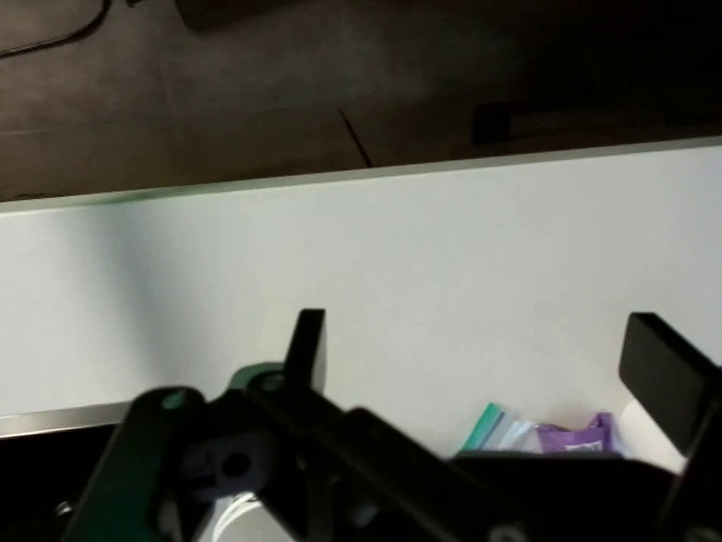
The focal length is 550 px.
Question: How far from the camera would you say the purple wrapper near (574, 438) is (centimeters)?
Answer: 45.3 centimeters

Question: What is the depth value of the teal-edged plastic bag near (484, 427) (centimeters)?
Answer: 46.2 centimeters

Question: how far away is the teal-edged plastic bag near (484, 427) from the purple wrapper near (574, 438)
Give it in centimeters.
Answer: 7.4 centimeters

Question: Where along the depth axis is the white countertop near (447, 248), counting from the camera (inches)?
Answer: 15.8 inches

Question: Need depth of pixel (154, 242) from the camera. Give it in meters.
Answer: 0.382 meters

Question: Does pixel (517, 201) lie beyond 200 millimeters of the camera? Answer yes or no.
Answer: yes

